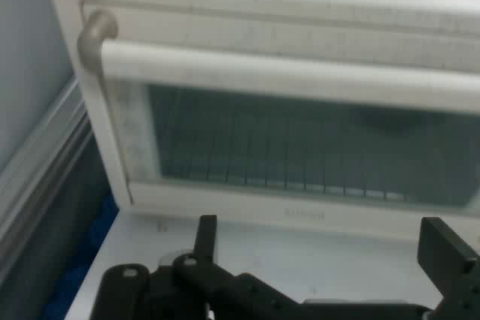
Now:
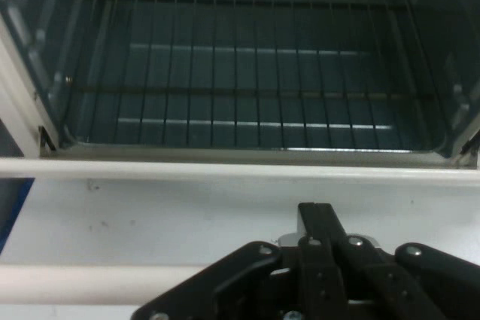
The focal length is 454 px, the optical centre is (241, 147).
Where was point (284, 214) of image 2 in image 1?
[324, 264]
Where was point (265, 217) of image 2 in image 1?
[307, 265]
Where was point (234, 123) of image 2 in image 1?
[285, 181]
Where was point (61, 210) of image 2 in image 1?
[137, 243]
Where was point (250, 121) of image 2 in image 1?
[298, 180]
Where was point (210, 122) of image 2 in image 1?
[264, 179]
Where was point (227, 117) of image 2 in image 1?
[279, 175]
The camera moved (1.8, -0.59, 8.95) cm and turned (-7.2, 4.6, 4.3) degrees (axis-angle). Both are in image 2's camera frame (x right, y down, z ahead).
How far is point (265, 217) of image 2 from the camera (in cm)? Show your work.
In image 1: (307, 265)
Lens distortion: small
With the camera's turn undone = (307, 265) rotated by (7.2, -4.6, -4.3) degrees = (275, 201)
Parallax in y = 201 - 217 = -16 px
Pixels from centre = 201 - 147 = 54 px
Depth = (focal length * move down - pixels from centre * move ahead) / parallax = (454 * (-0.59) - 54 * 8.95) / (-16) = (-267.86 - 483.3) / (-16) = -751.16 / (-16) = 46.9 cm
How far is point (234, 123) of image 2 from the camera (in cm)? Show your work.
In image 1: (285, 181)
Lens distortion: small
With the camera's turn undone = (285, 181) rotated by (7.2, -4.6, -4.3) degrees = (249, 122)
Parallax in x = 249 - 234 = 15 px
Pixels from centre = 249 - 241 = 8 px
Depth = (focal length * move right - pixels from centre * move ahead) / parallax = (454 * 1.8 - 8 * 8.95) / 15 = (817.2 - 71.6) / 15 = 745.6 / 15 = 49.7 cm
